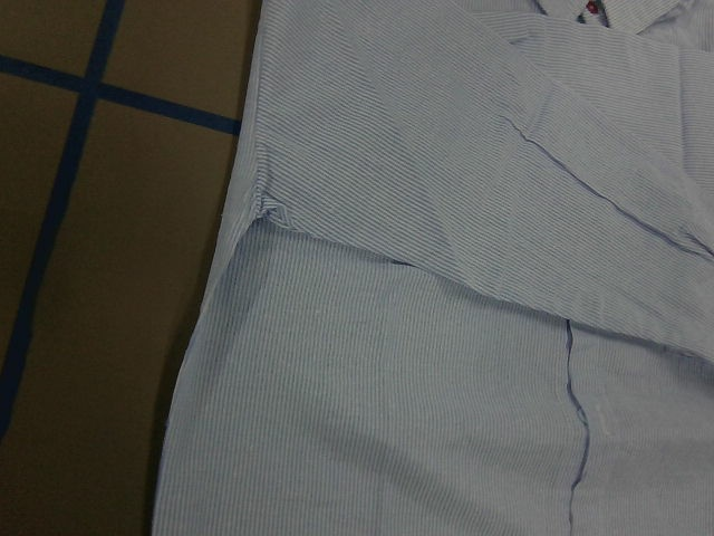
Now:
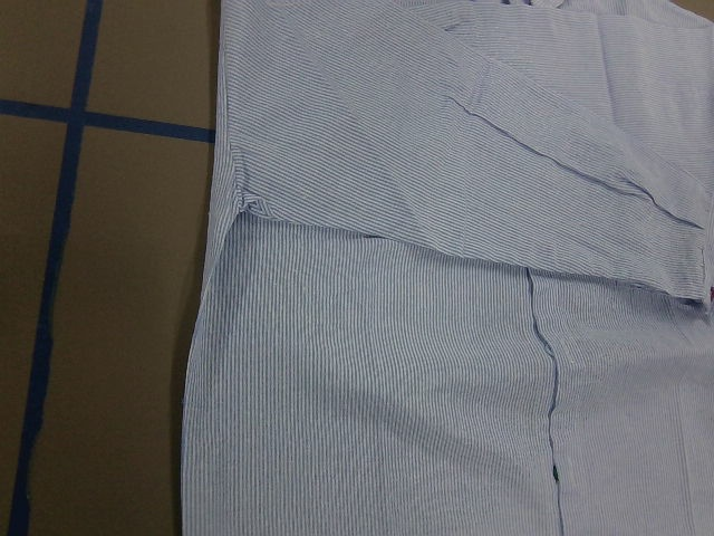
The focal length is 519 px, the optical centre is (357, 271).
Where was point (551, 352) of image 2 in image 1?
[584, 418]
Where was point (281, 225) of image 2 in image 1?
[301, 237]
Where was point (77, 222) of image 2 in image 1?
[76, 206]
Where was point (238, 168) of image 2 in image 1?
[261, 168]
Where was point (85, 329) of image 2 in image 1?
[67, 327]
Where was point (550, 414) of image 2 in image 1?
[574, 488]
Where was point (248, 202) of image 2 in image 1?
[267, 208]
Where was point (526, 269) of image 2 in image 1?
[566, 321]
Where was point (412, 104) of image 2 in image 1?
[464, 121]
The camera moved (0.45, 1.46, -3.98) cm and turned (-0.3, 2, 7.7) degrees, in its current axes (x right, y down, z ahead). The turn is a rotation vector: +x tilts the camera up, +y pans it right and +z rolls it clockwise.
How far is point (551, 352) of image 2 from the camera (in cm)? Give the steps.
Same point in image 1: (584, 418)
Lens distortion: small
With the camera's turn undone = (584, 418) rotated by (0.3, -2, -7.7) degrees = (580, 383)
Shift in y = 383 - 352 = 31 px
Pixels from centre = 383 - 271 = 112 px
Depth = (focal length · move down - pixels from centre · move ahead) / shift = (519 · 1.46 - 112 · (-3.98)) / 31 = (757.74 - (-445.76)) / 31 = 1203.5 / 31 = 38.8 cm
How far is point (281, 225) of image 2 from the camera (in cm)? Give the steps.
Same point in image 1: (301, 237)
Lens distortion: small
With the camera's turn undone = (301, 237) rotated by (0.3, -2, -7.7) degrees = (278, 243)
Shift in y = 243 - 225 = 18 px
Pixels from centre = 243 - 271 = -28 px
Depth = (focal length · move down - pixels from centre · move ahead) / shift = (519 · 1.46 - (-28) · (-3.98)) / 18 = (757.74 - 111.44) / 18 = 646.3 / 18 = 35.9 cm
